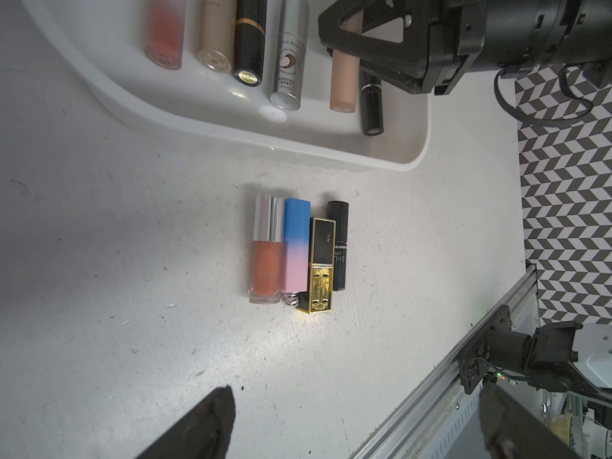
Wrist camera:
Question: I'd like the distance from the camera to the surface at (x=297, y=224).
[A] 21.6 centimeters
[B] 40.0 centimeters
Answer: A

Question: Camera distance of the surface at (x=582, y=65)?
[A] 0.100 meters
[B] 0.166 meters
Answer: B

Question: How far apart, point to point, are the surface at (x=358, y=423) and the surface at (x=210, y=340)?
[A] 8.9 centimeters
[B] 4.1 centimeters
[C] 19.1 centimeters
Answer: C

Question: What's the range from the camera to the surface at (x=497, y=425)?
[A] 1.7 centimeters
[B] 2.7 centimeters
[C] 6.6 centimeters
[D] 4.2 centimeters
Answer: C

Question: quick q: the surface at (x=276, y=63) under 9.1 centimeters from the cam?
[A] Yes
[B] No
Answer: B

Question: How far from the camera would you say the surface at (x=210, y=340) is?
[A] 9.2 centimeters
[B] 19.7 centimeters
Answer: B

